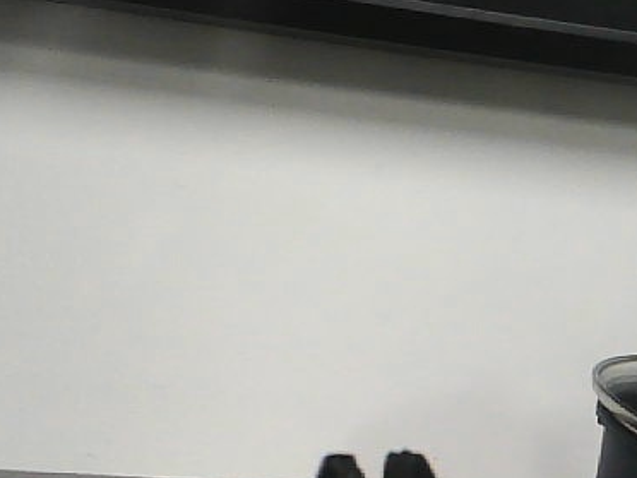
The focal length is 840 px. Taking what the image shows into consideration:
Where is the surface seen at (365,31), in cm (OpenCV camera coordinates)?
(2.8, -12.0, 49.4)

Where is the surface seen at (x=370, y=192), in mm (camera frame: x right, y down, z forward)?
(35, -31, 570)

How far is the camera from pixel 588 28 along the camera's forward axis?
502 millimetres

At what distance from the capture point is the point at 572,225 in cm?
58.2

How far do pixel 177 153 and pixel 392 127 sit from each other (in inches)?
5.61

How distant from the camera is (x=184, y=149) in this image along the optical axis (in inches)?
21.89

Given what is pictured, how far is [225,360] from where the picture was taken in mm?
578

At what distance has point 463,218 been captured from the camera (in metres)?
0.58

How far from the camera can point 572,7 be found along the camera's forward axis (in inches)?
20.22

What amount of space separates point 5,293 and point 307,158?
0.21 m

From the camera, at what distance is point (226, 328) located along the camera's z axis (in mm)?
574

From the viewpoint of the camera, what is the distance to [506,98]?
571mm

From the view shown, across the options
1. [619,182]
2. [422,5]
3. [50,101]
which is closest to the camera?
[422,5]

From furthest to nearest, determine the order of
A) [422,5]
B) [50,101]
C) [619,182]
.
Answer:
[619,182], [50,101], [422,5]

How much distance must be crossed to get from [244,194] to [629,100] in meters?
0.27

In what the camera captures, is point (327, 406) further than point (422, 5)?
Yes

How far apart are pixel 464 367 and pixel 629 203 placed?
16.4cm

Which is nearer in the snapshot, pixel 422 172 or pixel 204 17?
pixel 204 17

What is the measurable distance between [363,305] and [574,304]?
0.15m

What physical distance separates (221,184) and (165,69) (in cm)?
8.0

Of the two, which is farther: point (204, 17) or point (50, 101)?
point (50, 101)

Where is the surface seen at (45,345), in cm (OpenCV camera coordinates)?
(-17.8, 7.0, 56.7)

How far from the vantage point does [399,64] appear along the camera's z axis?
56.3cm
